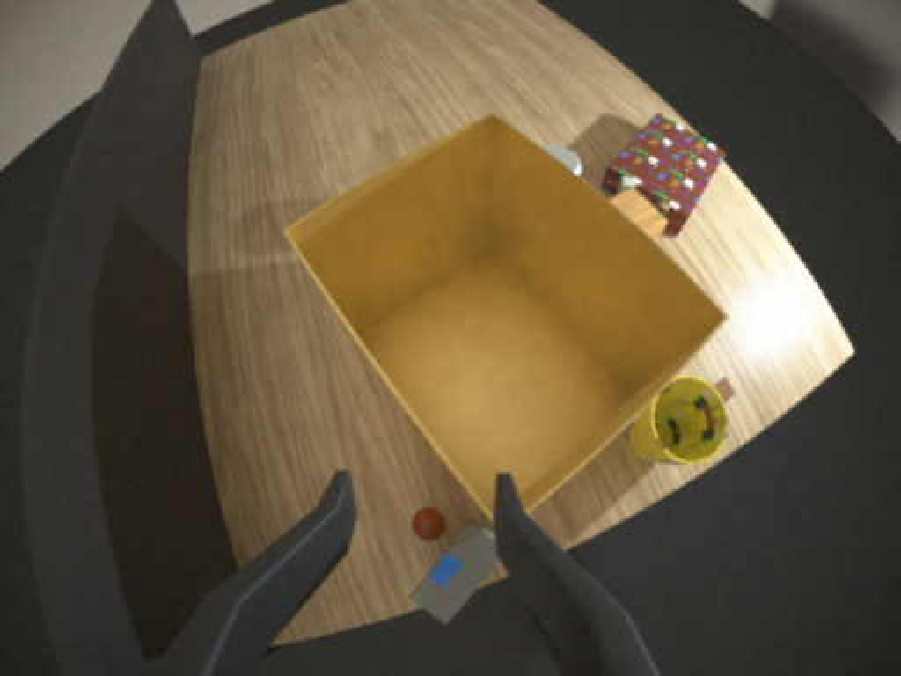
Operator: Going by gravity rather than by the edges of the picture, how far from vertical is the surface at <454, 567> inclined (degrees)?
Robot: 90
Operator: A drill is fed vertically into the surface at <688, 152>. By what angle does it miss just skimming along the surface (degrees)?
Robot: 90
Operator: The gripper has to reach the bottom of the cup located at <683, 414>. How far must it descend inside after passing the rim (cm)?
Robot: 10
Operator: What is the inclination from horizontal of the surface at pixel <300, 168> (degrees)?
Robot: 0
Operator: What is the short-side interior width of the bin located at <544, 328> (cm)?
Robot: 22
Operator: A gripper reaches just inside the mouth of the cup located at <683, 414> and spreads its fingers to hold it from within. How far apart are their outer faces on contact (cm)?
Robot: 8
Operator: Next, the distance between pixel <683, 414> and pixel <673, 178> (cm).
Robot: 36
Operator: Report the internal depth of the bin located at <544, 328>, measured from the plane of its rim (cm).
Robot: 23
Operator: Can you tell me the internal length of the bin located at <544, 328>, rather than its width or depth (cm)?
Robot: 27
